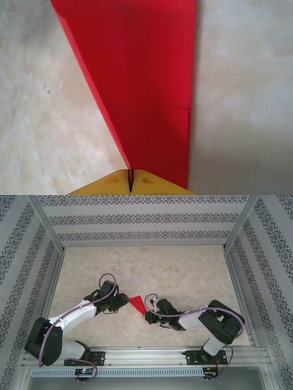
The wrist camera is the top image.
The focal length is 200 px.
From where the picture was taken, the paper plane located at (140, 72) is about 10.7 cm away.
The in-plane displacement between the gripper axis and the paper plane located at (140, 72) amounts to 0.5 cm right and 4.1 cm up.
